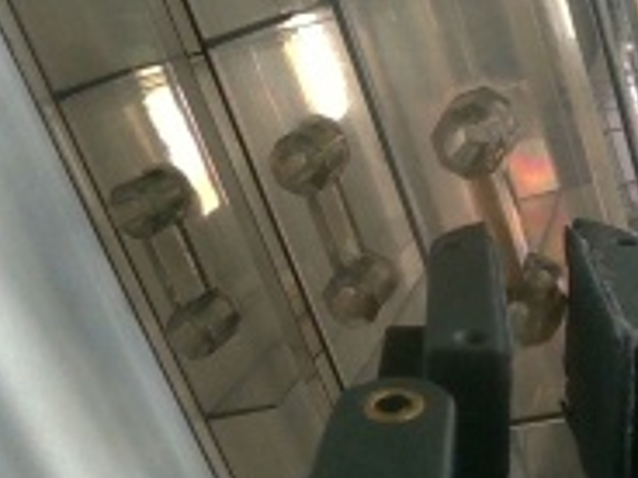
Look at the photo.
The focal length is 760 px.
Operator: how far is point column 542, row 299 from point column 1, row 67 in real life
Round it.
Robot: 11 cm.
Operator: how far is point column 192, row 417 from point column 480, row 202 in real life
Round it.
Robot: 9 cm.
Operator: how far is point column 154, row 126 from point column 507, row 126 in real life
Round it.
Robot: 7 cm.
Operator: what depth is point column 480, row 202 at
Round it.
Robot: 11 cm.
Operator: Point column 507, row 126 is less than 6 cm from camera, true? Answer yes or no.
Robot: No.
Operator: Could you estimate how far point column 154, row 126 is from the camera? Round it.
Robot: 15 cm.
